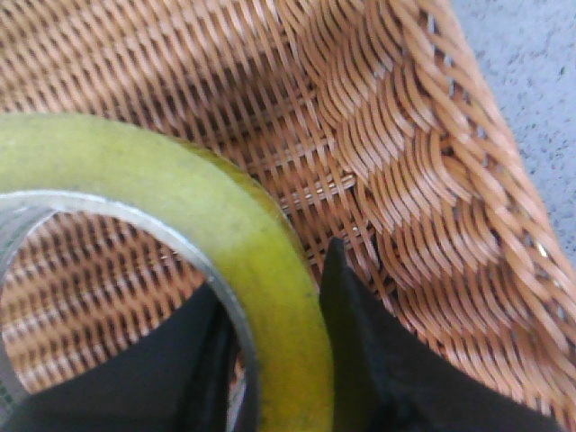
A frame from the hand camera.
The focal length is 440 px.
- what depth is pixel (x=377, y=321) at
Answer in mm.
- ~85 millimeters
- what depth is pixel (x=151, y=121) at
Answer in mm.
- ~188 millimeters
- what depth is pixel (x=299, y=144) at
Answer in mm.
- ~180 millimeters
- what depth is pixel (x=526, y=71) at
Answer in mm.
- ~185 millimeters
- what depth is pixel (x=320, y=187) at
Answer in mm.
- ~178 millimeters
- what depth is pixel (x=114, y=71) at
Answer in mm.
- ~190 millimeters
